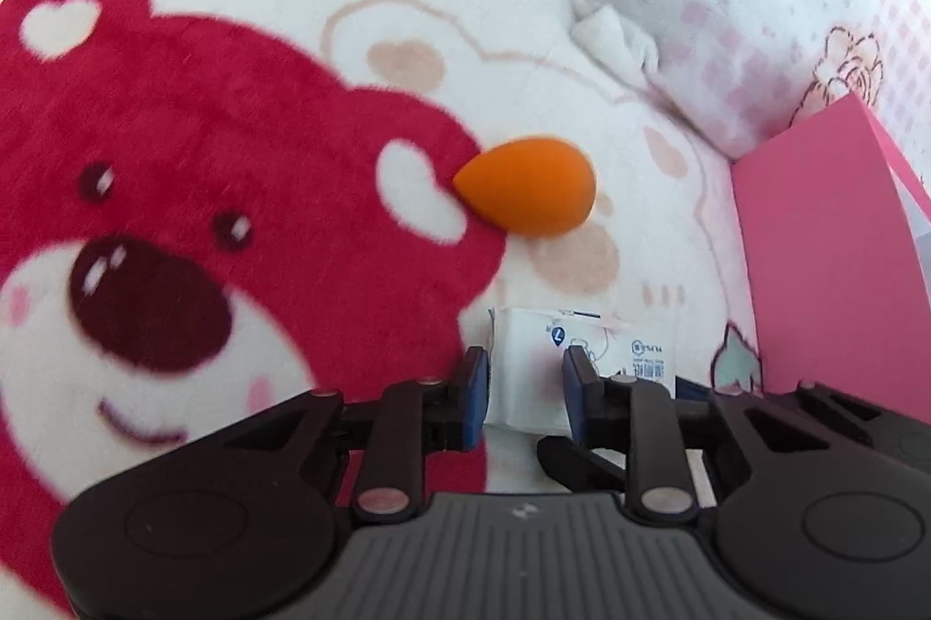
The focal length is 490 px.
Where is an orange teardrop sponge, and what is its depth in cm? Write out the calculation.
Position in the image: (530, 186)
Opposite edges: (453, 187), (595, 187)
Size in the image = 595 − 453 = 142 px
True size ≈ 5.4 cm
Distance = focal length × true size ÷ size in the image = 490 × 5.4 ÷ 142 = 18.6 cm
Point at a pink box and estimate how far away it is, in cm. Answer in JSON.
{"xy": [853, 271], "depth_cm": 21.7}
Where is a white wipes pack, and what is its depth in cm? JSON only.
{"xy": [530, 341], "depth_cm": 15.3}
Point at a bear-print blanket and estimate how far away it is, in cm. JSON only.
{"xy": [257, 57], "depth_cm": 15.0}
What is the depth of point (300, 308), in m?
0.134
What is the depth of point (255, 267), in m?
0.130
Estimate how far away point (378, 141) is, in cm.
17.1
